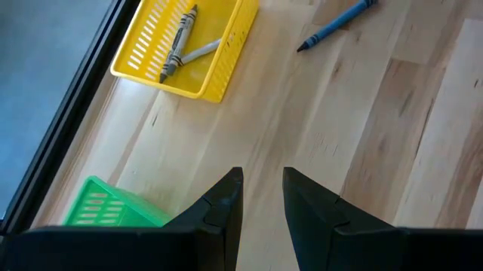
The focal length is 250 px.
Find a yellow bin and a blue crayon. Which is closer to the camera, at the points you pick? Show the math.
Yellow bin: at (234, 21), depth ≈ 21.6 cm
Blue crayon: at (327, 31), depth ≈ 23.9 cm
Compare the depths: 21.6 < 23.9
Answer: yellow bin
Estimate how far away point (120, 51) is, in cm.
24.5
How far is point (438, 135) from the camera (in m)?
0.197
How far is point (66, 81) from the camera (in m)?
1.687
